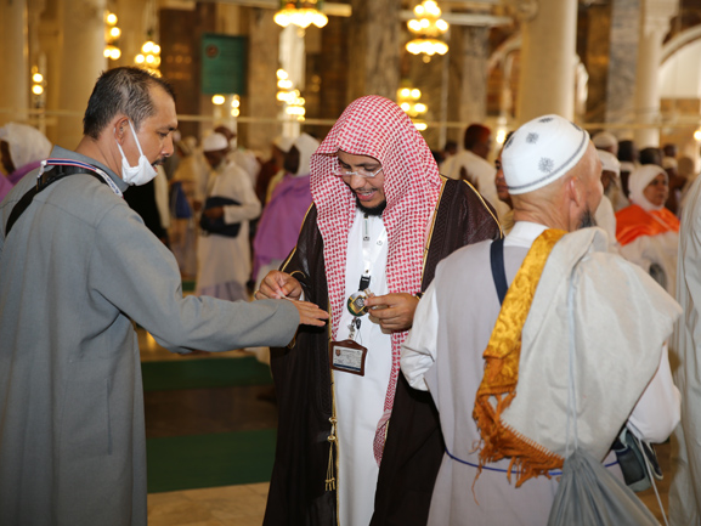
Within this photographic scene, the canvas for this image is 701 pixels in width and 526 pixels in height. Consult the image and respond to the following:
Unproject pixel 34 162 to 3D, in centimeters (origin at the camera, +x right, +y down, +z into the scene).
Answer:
(-268, -86, 704)

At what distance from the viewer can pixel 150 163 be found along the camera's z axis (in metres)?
2.38

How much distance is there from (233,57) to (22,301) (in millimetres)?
15729

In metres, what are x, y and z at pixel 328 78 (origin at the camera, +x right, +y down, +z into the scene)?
(-0.54, -4.60, 20.63)

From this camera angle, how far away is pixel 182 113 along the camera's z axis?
23.0m

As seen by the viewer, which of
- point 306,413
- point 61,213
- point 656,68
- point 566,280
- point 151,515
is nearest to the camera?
point 566,280

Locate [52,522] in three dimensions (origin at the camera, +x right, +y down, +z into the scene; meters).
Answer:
(-0.79, 0.69, 2.19)

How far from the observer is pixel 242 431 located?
5436 millimetres

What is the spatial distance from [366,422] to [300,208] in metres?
3.90

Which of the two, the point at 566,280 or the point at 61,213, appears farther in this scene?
the point at 61,213

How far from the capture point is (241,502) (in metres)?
4.18

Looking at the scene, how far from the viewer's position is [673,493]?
11.4 ft

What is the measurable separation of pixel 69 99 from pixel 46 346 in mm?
10139

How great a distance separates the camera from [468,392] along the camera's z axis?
2.00 m

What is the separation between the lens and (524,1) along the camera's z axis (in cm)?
1019

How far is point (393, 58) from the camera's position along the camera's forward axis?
1415 cm

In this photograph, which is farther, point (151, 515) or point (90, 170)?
point (151, 515)

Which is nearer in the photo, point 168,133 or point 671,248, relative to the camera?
point 168,133

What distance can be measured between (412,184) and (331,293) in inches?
18.7

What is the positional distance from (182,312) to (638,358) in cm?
113

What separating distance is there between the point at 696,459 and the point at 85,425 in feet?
7.58

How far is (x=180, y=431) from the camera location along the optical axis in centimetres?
539

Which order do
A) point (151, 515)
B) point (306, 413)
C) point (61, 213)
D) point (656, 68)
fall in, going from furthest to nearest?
1. point (656, 68)
2. point (151, 515)
3. point (306, 413)
4. point (61, 213)
